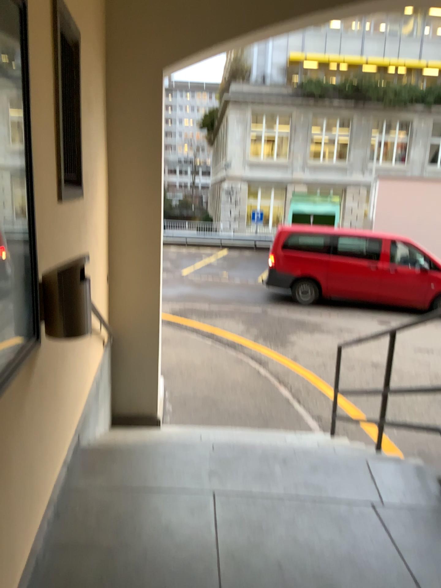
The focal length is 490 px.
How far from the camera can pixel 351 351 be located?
401 centimetres

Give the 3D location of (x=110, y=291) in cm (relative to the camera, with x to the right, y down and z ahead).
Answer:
(-100, 4, 444)

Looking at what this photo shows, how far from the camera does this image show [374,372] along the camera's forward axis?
366 centimetres

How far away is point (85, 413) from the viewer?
2.83 metres

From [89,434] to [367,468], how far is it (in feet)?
5.27

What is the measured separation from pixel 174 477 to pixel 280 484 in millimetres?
526

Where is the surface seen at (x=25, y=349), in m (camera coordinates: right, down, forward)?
(-0.64, 0.20, 1.59)

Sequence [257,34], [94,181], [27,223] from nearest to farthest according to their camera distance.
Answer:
[27,223] < [94,181] < [257,34]

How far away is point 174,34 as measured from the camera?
13.3ft

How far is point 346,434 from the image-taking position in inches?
140

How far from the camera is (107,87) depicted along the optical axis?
13.4 feet

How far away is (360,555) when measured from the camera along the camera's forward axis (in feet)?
6.42

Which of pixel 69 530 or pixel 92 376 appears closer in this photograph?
pixel 69 530

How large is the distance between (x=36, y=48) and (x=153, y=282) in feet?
9.05

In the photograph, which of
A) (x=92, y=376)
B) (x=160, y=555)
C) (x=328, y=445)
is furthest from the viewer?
(x=92, y=376)

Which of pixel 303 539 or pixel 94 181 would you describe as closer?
pixel 303 539

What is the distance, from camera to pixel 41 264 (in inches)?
78.3

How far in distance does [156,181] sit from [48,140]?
2.25 meters

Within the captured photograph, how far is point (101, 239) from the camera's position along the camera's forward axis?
3.57 meters

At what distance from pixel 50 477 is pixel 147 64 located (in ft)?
10.9

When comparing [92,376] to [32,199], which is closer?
[32,199]

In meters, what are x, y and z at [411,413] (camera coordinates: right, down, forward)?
(1.19, 0.78, 3.01)

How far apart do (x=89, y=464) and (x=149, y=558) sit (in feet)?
2.68
